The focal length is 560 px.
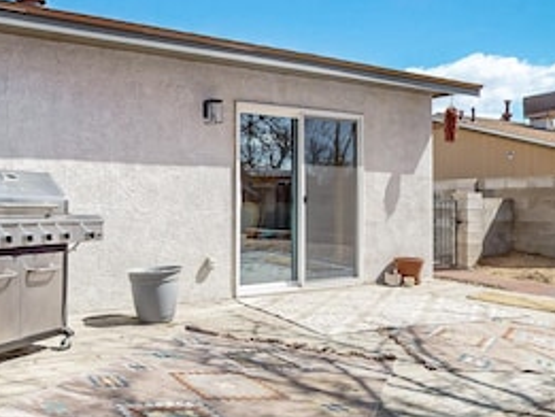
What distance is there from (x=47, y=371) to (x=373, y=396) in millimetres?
2136

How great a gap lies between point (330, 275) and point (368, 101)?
7.94 feet

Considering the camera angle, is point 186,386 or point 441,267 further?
point 441,267

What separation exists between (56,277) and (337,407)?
7.39 feet

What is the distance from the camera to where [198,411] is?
316 cm

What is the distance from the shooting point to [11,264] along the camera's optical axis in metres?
3.74

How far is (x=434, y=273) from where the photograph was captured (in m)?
10.4

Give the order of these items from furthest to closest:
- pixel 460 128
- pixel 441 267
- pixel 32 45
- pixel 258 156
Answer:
pixel 460 128 → pixel 441 267 → pixel 258 156 → pixel 32 45

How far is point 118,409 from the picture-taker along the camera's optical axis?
3089mm

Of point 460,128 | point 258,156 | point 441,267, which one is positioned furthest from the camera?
point 460,128

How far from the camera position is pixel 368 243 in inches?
321

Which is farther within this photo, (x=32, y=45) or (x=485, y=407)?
(x=32, y=45)

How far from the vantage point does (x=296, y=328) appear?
5367 mm

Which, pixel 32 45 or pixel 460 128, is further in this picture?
pixel 460 128

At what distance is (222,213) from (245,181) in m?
0.53

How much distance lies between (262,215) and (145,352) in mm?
3106

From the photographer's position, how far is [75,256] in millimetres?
5420

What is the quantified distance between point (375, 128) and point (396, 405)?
5198 mm

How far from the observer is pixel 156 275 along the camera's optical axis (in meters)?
5.16

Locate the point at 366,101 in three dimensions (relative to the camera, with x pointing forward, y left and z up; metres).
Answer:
(8.02, -1.11, 1.47)

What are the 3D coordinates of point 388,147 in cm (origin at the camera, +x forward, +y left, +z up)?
(832, -143, 86)

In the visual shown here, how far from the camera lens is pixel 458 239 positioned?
1127 cm

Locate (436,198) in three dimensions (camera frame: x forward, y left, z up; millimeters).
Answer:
(11470, -2831, 199)
